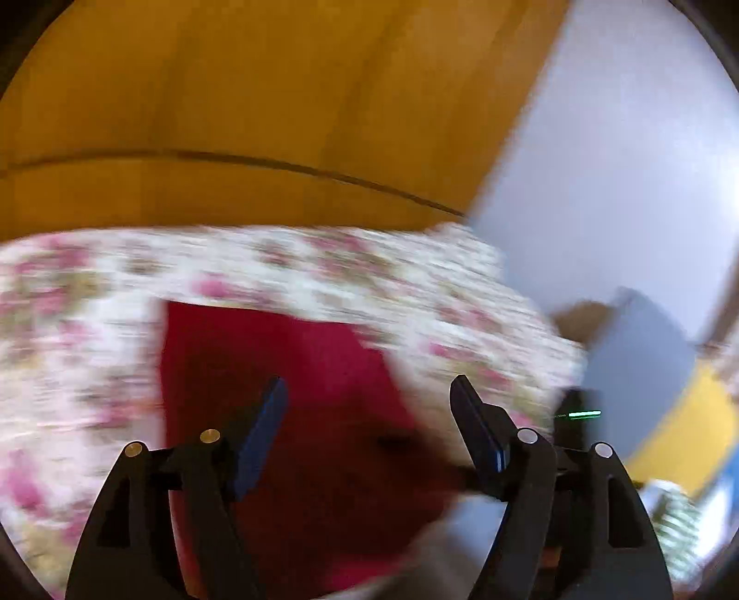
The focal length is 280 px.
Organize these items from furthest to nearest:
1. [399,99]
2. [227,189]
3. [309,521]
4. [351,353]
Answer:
[399,99] > [227,189] > [351,353] > [309,521]

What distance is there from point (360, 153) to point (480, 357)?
1.856 ft

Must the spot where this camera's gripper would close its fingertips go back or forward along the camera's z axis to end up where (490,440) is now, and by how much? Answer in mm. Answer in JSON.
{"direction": "back", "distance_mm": 57}

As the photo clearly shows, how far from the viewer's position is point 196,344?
270 mm

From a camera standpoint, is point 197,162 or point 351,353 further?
point 197,162

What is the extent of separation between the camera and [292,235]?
1.926 feet

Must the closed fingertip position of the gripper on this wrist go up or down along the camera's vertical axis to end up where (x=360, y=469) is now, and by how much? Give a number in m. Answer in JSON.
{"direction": "down", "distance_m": 0.121}

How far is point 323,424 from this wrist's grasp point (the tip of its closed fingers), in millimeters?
167

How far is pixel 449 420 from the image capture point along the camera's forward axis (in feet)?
1.139

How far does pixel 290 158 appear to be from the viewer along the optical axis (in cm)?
56.1

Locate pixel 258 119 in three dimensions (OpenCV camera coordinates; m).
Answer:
(-0.225, -0.382, 0.455)

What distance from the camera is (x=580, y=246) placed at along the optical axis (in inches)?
33.72

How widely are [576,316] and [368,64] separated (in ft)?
3.575

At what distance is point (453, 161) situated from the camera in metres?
0.870

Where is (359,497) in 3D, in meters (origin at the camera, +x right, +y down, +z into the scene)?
(-0.009, 0.173, 0.218)

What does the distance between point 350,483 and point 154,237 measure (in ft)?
1.563

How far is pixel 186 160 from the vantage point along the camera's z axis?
1.378ft

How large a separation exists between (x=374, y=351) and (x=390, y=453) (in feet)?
0.497

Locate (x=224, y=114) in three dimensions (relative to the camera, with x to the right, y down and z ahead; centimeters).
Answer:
(-28.1, -37.3, 40.5)

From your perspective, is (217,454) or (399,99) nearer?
(217,454)

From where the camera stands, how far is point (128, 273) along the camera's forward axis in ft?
0.976

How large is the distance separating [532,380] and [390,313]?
0.343 meters

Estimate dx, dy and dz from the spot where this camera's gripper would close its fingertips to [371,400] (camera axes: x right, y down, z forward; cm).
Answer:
(0.3, 7.3, 18.8)

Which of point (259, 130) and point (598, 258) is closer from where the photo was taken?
point (259, 130)

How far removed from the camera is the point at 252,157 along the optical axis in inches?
19.95

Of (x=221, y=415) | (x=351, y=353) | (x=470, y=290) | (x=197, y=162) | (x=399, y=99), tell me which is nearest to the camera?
(x=221, y=415)

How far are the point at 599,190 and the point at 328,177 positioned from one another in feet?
3.284
